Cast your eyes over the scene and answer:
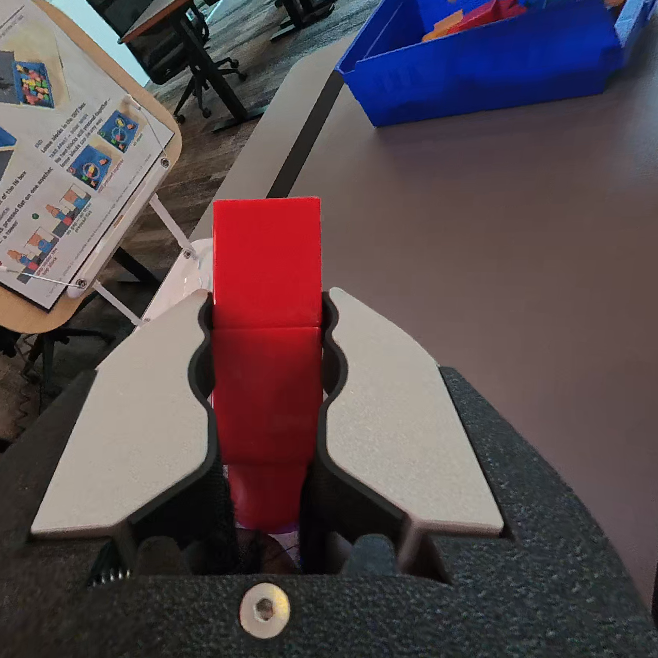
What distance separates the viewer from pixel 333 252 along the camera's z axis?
506 millimetres

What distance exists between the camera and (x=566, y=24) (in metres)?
0.40

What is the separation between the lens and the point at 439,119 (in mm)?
552

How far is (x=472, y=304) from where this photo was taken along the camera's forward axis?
1.272ft

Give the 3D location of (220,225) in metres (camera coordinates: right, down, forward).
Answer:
(-0.032, -0.029, 0.113)

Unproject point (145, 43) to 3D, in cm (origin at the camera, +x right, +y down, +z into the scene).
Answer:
(-133.0, -205.8, 276.9)

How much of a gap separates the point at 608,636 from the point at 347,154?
62.4cm

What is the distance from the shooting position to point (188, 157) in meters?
2.83

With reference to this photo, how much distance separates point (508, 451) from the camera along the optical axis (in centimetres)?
8.0

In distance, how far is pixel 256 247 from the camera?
0.12m

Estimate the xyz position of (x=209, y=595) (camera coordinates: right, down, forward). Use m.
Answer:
(-0.015, 0.033, 0.050)

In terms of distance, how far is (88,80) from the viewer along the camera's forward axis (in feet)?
1.47

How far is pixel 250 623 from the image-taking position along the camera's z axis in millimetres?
49
